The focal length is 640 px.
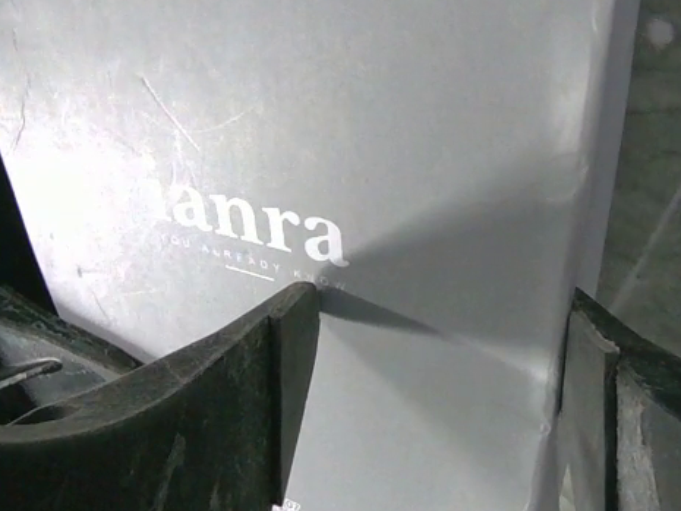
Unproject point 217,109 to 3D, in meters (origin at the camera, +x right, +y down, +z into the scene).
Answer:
(-0.026, -0.032, 0.144)

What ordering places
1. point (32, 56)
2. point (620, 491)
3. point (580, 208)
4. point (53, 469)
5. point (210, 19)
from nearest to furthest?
point (53, 469)
point (620, 491)
point (580, 208)
point (210, 19)
point (32, 56)

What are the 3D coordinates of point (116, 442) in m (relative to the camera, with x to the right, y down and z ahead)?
(-0.022, 0.019, 0.070)

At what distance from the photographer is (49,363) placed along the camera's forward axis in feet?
0.730

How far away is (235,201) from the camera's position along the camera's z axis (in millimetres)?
154

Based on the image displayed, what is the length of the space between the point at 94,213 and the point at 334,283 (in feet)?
0.252

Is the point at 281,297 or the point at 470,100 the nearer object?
the point at 470,100

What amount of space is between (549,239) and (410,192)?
2.9 cm

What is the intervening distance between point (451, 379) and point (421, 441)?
2.4cm

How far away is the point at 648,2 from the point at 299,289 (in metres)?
0.109

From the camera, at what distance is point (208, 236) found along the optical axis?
6.50 inches

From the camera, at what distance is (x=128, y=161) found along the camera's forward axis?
168 mm

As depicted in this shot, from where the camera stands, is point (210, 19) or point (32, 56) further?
point (32, 56)

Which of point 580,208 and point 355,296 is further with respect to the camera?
point 355,296

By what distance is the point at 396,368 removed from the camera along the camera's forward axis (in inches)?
5.90

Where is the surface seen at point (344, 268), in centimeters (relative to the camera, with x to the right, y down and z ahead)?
(0.1, 0.3, 14.5)

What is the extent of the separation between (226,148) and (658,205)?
0.110m

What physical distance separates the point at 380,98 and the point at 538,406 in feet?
0.235

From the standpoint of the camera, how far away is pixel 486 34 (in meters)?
0.102

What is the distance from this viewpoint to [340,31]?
11.7cm

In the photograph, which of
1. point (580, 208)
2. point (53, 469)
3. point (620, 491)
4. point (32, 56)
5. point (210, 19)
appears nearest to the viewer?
point (53, 469)

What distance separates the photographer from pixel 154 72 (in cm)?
14.8

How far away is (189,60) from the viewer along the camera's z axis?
0.464 ft
